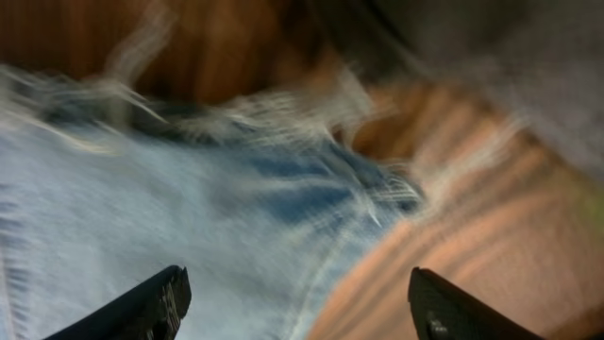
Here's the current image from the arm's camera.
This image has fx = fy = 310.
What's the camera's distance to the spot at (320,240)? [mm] I'd estimate 111 millimeters.
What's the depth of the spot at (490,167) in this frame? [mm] 89 millimeters.
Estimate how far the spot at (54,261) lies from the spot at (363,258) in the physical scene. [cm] Close to 13.2 centimeters.
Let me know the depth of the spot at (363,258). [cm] Depth: 11.6 centimeters.
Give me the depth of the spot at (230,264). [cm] Roughly 12.4 centimeters from the viewpoint.
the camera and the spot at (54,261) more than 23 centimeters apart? nope
